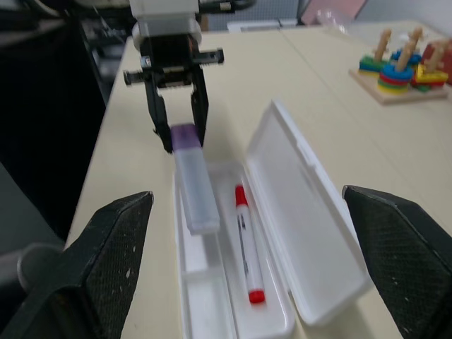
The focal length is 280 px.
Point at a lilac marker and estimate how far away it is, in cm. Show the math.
Position in the image: (196, 192)
Endpoints: (178, 182), (208, 175)
Size in pixels = sqrt((208 - 178)^2 + (182 - 175)^2) = 31 px
Physical size ≈ 2.5 cm
Distance from the camera = focal length * physical size / size in pixels = 280 * 2.5 / 31 = 22.6 cm
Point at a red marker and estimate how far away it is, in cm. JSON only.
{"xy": [255, 284], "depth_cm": 24.1}
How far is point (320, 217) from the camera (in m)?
0.203
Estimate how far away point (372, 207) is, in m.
0.084
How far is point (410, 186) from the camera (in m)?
0.334
